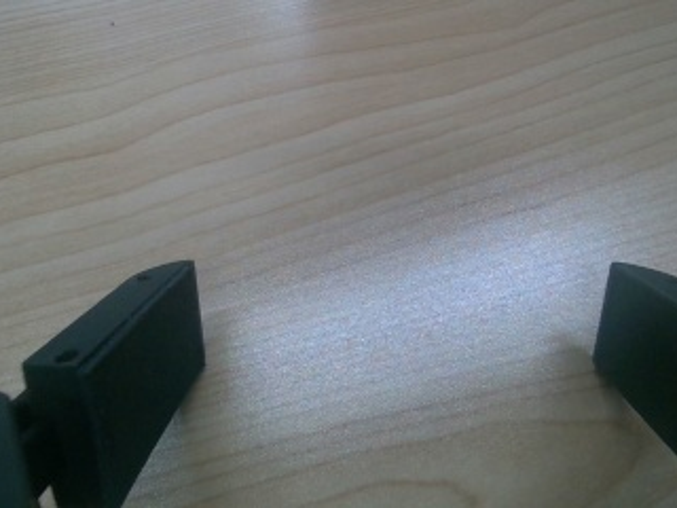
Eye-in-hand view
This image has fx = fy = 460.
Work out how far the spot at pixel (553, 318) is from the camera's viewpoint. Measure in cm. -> 10.4 cm.
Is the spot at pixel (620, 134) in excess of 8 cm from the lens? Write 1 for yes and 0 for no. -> 1
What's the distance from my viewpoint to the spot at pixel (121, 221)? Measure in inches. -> 4.7 in.
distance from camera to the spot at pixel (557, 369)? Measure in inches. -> 3.9 in.
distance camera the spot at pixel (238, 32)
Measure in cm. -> 15.4 cm.
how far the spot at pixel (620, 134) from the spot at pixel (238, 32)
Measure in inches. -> 4.9 in.
